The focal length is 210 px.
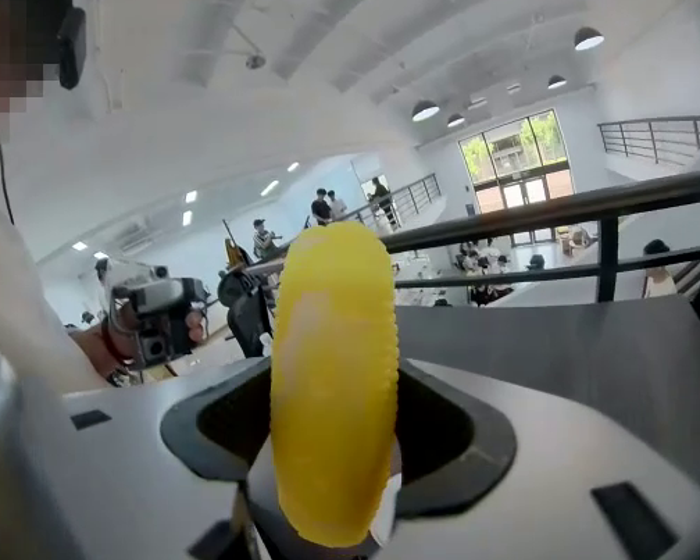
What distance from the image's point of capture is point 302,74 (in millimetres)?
2310

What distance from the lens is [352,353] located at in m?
0.073

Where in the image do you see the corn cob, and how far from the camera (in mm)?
(332,327), 74 mm

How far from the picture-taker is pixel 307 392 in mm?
71

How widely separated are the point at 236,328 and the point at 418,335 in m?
0.846

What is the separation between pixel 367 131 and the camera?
3545 millimetres

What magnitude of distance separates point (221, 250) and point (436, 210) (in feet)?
19.463

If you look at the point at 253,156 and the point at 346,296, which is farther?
the point at 253,156

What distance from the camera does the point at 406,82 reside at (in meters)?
2.999

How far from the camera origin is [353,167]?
4502 millimetres

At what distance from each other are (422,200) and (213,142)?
4733mm

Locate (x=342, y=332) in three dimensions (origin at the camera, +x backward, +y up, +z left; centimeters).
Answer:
(-7.4, -1.9, 0.3)

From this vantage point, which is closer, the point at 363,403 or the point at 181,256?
the point at 363,403

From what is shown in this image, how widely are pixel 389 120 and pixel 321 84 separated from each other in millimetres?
1910

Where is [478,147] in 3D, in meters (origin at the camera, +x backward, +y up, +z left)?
(-4.357, 3.294, -3.375)

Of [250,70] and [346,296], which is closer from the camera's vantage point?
[346,296]

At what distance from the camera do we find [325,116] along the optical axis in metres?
2.845

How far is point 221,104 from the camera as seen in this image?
1767mm
